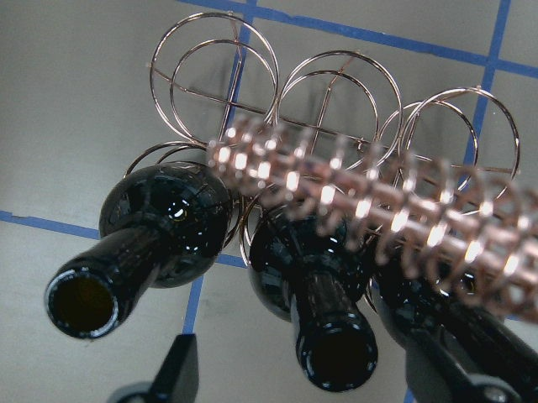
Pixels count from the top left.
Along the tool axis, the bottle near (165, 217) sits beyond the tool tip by 0.042 m.
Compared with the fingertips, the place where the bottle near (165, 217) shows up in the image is higher.
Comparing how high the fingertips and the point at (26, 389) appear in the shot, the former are higher.
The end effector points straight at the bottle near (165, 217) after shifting 0.066 m to the left and 0.047 m up.
